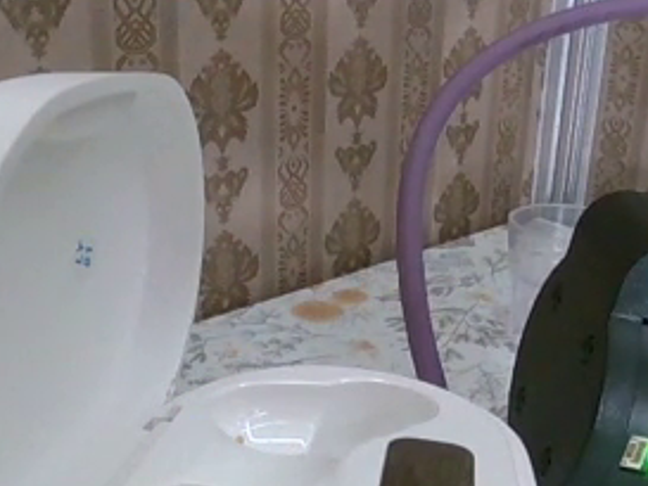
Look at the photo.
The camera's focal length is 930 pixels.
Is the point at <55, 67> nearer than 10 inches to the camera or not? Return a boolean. false
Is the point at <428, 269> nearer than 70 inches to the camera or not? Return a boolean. true
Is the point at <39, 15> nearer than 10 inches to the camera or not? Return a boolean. false
